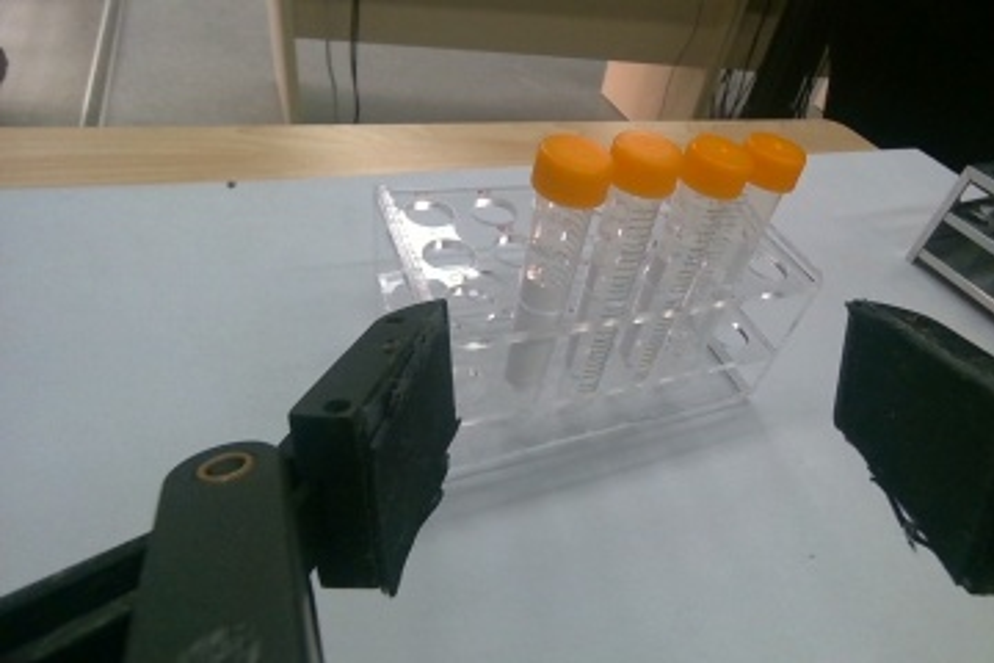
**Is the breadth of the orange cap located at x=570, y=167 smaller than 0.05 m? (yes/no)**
yes

